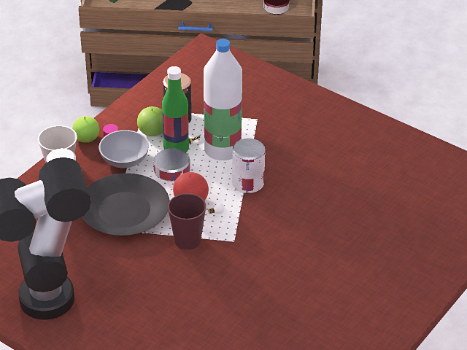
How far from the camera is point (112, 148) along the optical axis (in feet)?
10.80

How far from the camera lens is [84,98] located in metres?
4.88

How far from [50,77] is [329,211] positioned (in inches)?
80.80

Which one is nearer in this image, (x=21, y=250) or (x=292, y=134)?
(x=21, y=250)

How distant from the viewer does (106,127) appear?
10.900ft

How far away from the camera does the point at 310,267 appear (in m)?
3.02

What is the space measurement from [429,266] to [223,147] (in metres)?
0.57

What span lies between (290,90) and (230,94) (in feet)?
1.18

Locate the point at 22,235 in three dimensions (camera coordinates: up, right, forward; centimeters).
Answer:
(-12.1, -41.8, 277.1)

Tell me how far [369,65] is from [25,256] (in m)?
2.44

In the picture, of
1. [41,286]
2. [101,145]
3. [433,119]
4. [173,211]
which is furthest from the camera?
[433,119]

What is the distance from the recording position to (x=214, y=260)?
303.6 centimetres

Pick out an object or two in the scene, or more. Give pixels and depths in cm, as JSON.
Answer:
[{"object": "plate", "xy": [126, 204], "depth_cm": 316.0}, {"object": "bowl", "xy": [123, 148], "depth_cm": 330.2}]

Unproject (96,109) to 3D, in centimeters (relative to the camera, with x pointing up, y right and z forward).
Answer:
(22.6, -47.4, 483.1)

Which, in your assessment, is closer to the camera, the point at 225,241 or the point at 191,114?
the point at 225,241

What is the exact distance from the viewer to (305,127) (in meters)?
3.37

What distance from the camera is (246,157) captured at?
3.12m

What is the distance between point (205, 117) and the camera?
3.23 metres
